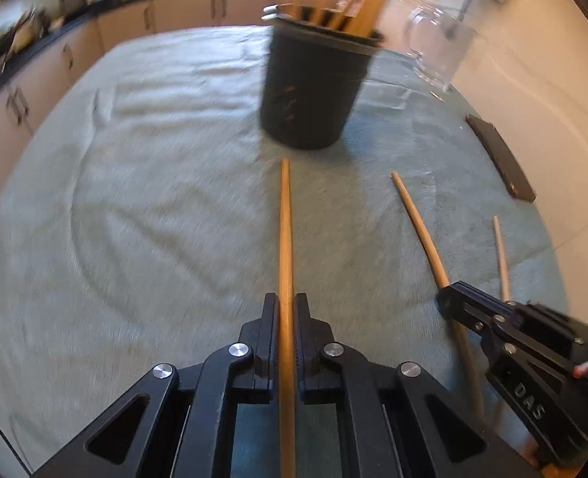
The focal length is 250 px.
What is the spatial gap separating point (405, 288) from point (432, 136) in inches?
7.76

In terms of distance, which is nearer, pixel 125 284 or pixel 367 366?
pixel 367 366

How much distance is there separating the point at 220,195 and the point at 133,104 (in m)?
0.17

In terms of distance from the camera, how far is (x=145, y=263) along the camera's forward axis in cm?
12.5

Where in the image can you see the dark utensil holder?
[312, 89]

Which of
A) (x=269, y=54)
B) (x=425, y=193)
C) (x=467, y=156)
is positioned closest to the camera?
(x=269, y=54)

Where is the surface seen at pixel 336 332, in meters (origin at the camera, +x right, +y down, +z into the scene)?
(0.023, 0.051, 0.126)

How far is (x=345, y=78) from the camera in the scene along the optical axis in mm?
130

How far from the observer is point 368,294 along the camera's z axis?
13.9 centimetres

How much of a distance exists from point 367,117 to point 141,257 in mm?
236

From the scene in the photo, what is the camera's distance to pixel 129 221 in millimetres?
134

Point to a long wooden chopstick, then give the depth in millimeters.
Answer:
(285,226), 148 millimeters

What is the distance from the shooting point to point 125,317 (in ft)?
0.36

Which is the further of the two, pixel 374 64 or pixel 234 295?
pixel 374 64

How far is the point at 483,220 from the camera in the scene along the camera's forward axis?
190 mm

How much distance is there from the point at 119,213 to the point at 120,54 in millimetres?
375

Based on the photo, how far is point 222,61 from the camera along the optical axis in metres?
0.25

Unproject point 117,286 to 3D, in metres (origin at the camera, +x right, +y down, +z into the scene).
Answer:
(-0.102, 0.028, 0.115)

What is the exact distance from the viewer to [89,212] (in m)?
0.13
